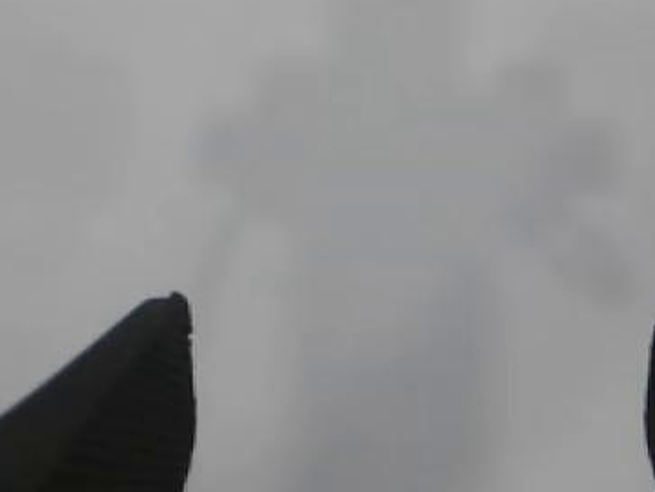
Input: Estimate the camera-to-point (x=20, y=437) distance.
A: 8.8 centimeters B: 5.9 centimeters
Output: A: 8.8 centimeters
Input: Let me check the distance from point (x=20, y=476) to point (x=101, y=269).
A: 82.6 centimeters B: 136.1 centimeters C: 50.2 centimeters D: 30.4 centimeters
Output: D: 30.4 centimeters
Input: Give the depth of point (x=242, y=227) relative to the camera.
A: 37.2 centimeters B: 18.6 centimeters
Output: A: 37.2 centimeters
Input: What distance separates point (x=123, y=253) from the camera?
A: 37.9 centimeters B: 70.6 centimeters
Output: A: 37.9 centimeters
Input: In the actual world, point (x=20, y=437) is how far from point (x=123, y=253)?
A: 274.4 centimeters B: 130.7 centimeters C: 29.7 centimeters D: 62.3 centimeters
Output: C: 29.7 centimeters
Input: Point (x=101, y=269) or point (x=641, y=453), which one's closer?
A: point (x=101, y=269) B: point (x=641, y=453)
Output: B: point (x=641, y=453)
